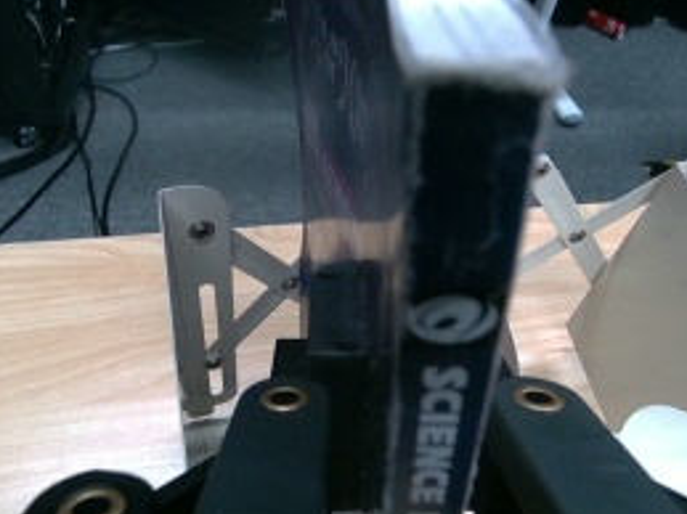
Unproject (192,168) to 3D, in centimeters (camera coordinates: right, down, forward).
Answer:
(-36.3, -21.2, 137.3)

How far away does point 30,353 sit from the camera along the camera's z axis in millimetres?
334

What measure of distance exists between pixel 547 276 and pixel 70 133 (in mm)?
1325

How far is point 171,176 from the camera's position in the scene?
134.7 cm

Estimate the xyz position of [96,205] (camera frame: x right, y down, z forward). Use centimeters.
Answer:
(-54.9, -11.4, 126.1)

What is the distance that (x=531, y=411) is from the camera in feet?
0.24

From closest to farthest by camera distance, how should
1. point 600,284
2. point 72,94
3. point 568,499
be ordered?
1. point 568,499
2. point 600,284
3. point 72,94

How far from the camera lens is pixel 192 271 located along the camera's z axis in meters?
0.23

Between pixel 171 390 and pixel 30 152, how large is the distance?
1221mm

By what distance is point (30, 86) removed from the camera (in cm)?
128.2

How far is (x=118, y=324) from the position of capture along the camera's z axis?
355 mm

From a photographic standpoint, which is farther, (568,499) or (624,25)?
(624,25)

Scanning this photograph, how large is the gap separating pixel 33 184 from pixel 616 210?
1.31 meters

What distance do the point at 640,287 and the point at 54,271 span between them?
35.3 centimetres

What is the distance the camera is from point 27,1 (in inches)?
49.84

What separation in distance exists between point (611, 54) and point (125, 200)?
1.65 m

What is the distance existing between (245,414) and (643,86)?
210.6 centimetres

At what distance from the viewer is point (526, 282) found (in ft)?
1.37

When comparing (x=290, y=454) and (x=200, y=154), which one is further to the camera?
(x=200, y=154)

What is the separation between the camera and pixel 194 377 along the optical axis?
283mm

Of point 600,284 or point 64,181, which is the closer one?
point 600,284

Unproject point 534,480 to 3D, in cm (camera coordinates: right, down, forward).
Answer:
(2.0, 2.4, 6.1)

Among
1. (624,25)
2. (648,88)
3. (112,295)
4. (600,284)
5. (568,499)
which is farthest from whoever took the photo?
(624,25)
